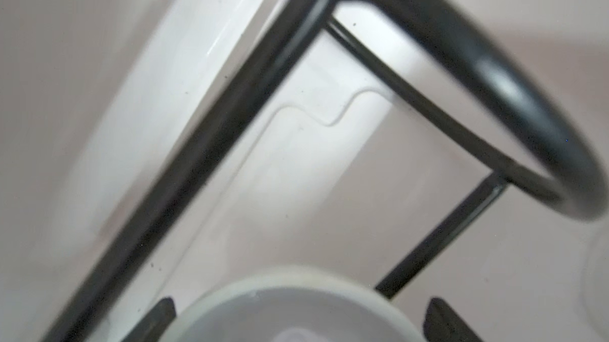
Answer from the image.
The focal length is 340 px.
What is the remaining forward travel for the fingers to reach the thin metal rod at <491, 185> in meters?
Answer: 0.032
To point my fingers straight at the thin metal rod at <491, 185>, up or down in my image?
Answer: up
how much do we shift the wrist sideways to center the fingers on the thin metal rod at <491, 185>
(in meters)
Answer: right: 0.067
